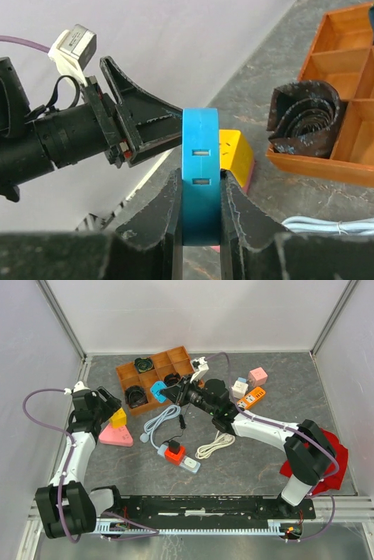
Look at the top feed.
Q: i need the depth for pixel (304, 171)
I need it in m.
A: 0.385 m.
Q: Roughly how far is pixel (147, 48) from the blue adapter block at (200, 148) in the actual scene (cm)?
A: 51.9 cm.
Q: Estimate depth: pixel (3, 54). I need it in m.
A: 0.517 m.
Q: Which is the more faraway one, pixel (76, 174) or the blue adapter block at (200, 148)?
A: Pixel (76, 174).
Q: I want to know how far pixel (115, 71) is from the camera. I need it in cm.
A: 30.8 cm.
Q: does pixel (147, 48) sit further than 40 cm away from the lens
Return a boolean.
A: True
